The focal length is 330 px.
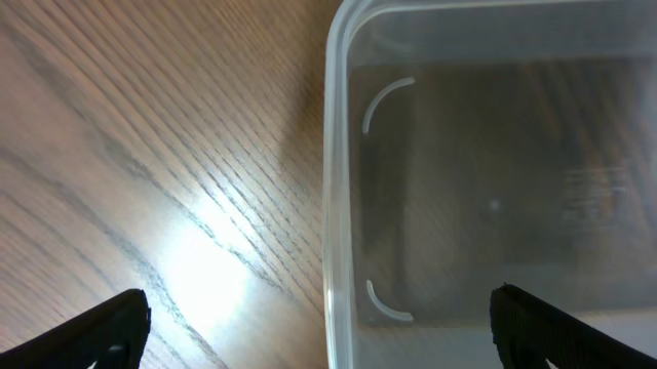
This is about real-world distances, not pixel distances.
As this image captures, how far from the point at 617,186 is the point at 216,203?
0.24 metres

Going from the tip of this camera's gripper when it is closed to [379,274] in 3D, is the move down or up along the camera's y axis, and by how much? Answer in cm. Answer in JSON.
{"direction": "down", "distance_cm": 2.1}

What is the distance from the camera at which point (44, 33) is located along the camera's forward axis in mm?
169

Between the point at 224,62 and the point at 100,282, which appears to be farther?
the point at 100,282

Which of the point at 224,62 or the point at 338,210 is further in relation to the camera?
the point at 338,210

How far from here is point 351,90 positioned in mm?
181

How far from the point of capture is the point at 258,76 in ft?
0.58

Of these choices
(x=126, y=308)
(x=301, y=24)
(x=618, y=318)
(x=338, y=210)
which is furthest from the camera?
(x=618, y=318)

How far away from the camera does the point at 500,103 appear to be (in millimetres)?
186

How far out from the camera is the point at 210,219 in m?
0.20

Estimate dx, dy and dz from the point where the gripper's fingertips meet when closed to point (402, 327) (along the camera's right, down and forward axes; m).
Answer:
(0.048, 0.059, 0.121)

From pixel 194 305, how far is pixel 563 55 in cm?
25.9

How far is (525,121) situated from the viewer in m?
0.19

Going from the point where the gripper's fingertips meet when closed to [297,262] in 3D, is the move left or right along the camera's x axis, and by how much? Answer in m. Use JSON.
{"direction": "left", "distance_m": 0.019}

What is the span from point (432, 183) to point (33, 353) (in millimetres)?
179

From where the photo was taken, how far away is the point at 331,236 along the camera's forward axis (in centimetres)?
20.0

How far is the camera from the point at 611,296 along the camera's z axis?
0.22m

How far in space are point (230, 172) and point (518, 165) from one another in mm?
167

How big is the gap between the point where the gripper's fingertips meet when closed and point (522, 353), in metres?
0.05

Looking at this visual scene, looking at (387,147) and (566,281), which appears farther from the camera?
(566,281)

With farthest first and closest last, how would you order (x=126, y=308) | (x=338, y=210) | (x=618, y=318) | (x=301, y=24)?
(x=618, y=318) > (x=338, y=210) > (x=301, y=24) > (x=126, y=308)

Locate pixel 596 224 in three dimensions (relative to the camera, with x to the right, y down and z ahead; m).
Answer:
(0.166, 0.025, 0.205)

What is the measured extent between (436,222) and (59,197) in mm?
220

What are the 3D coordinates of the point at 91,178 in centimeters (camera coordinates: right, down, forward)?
(-13.5, -0.4, 18.7)

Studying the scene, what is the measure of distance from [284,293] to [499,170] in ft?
0.49

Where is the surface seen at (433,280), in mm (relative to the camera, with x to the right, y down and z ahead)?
(65, 60, 209)

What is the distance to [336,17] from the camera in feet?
0.57
